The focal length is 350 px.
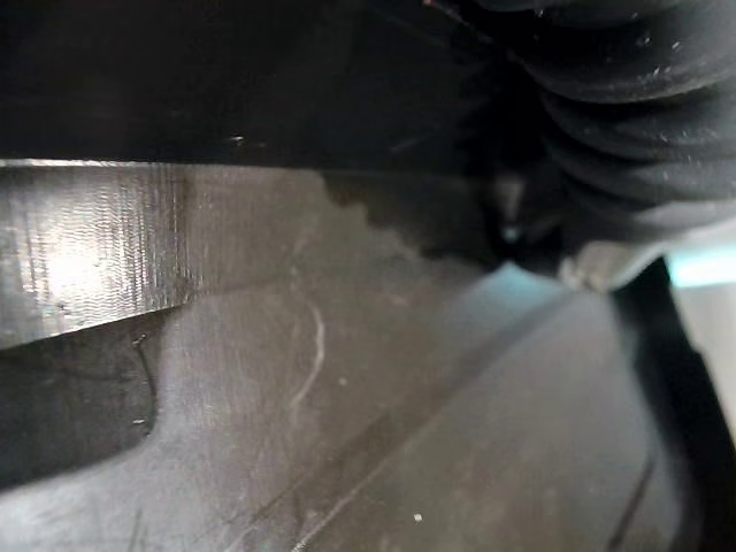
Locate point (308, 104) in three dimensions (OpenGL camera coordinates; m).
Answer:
(-0.016, 0.043, -0.083)

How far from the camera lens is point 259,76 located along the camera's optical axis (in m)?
0.072

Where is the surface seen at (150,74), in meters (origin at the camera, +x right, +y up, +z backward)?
(-0.042, 0.039, -0.064)

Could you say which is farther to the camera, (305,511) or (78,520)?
(305,511)

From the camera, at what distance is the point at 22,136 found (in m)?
0.063

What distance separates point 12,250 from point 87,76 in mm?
34

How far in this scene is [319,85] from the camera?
3.09 inches

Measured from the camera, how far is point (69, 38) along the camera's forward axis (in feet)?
0.180

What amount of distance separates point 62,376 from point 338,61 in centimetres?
8.1

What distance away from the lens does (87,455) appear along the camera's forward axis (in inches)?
2.38

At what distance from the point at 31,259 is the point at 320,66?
0.067m

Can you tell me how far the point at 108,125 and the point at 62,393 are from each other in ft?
0.169

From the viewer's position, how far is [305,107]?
0.274ft

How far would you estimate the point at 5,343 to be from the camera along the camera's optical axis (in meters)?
0.059

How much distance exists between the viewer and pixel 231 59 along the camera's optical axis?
6.6 centimetres

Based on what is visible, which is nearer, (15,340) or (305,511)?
(15,340)

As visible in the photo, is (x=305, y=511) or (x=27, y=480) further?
(x=305, y=511)

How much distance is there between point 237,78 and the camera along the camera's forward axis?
0.071m

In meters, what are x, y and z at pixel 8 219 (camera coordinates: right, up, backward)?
(-0.067, 0.012, -0.063)
